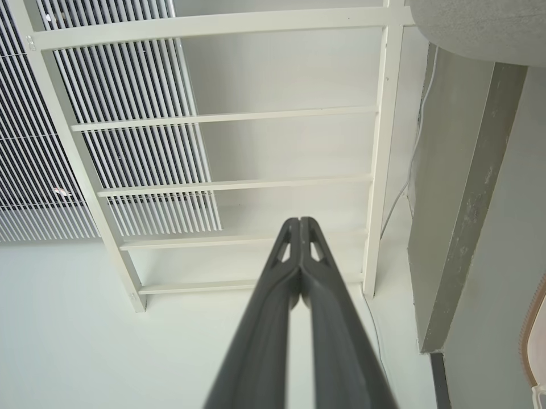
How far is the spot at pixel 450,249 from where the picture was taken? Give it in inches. ~28.3 inches
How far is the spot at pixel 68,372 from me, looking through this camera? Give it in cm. ~100.1 centimeters
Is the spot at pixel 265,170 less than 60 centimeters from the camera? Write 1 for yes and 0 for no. 0
